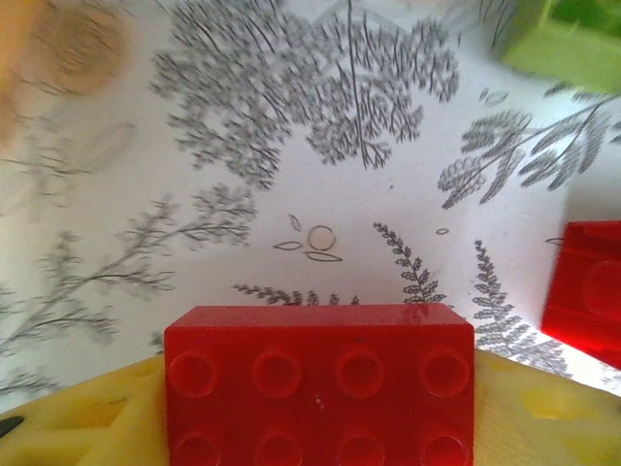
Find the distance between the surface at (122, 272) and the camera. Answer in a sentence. Its depth is about 11.0 cm.
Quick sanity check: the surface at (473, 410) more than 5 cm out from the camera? yes
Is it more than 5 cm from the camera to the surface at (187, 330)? yes
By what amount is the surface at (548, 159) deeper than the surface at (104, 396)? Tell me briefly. By about 3.1 cm.
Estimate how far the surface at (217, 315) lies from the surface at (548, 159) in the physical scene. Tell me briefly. About 9.6 cm.
